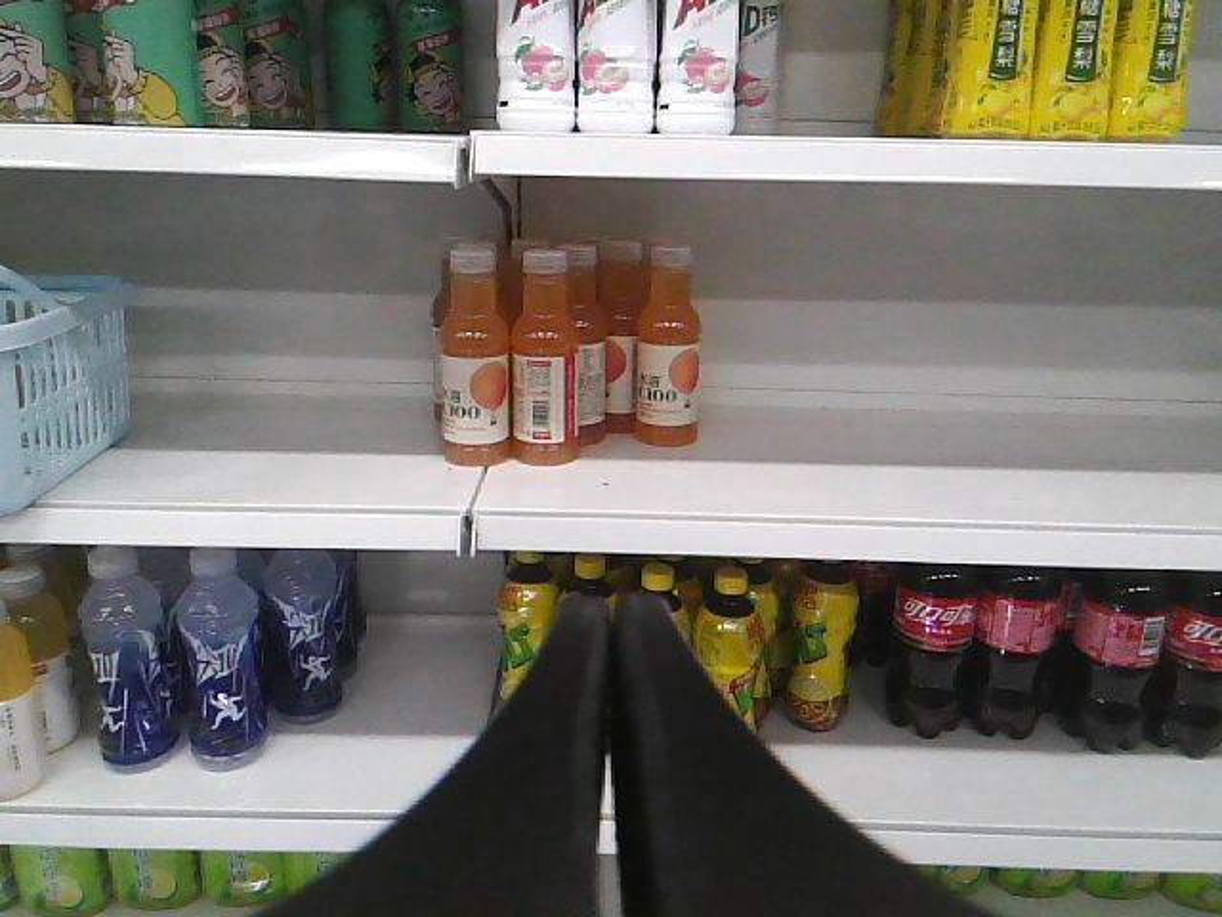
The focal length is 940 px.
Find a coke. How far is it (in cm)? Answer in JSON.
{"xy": [936, 597], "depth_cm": 94.1}
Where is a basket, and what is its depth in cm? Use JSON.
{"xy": [65, 400], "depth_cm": 79.9}
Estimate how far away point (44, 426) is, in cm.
76.7
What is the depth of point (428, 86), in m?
0.926
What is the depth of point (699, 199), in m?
1.041
